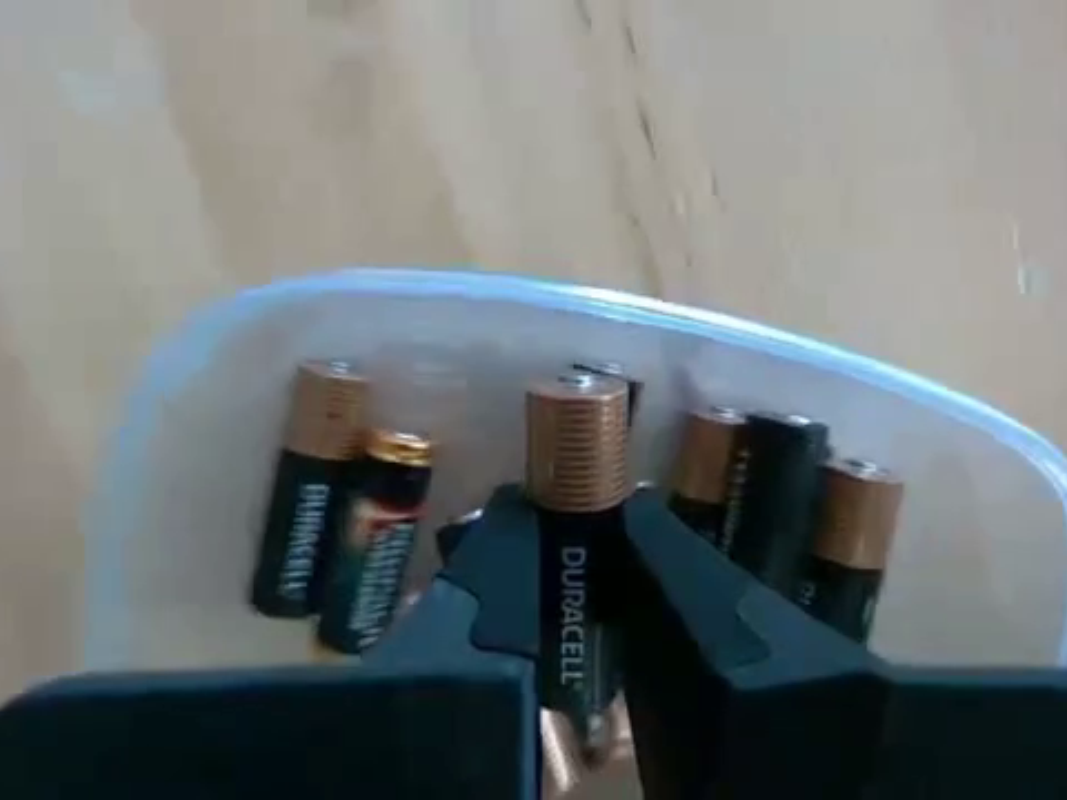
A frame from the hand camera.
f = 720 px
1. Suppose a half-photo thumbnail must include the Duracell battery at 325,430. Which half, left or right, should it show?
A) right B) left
B) left
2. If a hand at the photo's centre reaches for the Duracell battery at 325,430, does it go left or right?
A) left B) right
A) left
